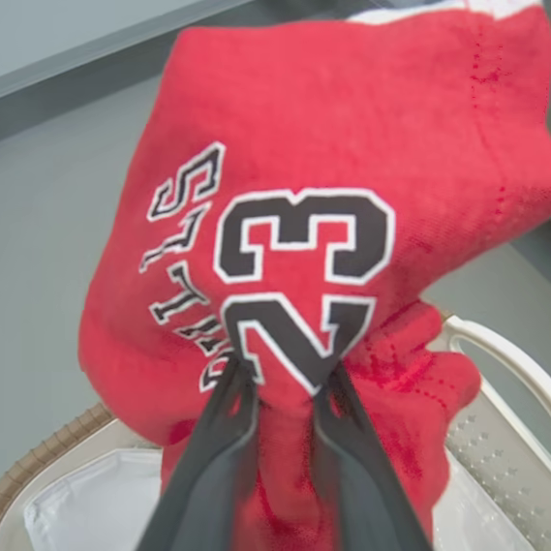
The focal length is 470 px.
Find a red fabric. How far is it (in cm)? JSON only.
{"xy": [371, 122], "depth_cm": 9.0}
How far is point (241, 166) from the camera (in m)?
0.09
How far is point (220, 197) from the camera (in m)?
0.09
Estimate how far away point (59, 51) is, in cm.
48.1
